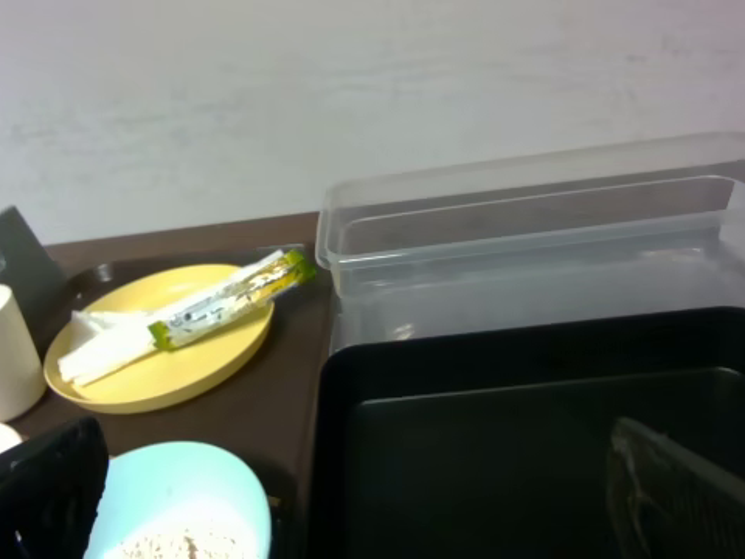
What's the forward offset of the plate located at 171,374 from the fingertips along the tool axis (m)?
0.244 m
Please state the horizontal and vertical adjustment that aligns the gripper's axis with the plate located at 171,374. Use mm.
left: 136 mm; down: 155 mm
